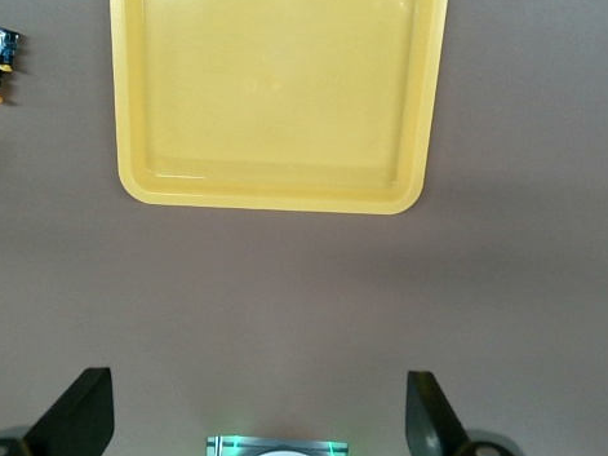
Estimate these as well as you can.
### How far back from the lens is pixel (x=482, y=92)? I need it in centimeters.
Roughly 54.6 cm from the viewpoint.

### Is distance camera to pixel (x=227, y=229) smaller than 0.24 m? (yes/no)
no

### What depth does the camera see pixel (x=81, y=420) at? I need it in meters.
That's 0.130 m.

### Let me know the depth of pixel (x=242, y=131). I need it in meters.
Somewhere near 0.550 m.

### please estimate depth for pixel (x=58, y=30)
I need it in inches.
Its depth is about 19.9 in.

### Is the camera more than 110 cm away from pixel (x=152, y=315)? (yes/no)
no

